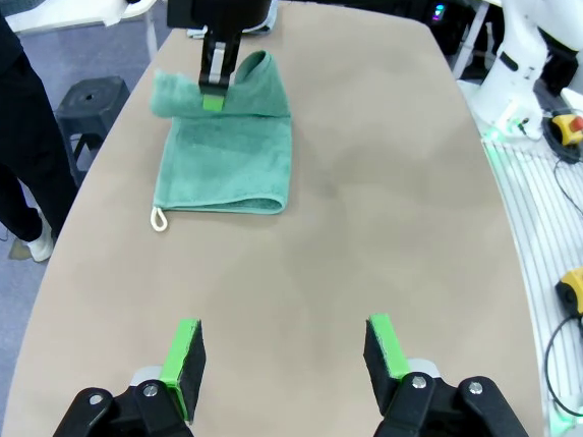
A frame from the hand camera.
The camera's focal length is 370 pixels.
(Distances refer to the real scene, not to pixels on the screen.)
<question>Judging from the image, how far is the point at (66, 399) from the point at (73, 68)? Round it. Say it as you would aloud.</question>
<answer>Two hundred fifty-three centimetres</answer>
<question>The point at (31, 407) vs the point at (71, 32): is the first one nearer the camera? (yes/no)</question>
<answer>Yes</answer>
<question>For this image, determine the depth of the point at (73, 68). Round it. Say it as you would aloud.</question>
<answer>Two hundred ten centimetres</answer>
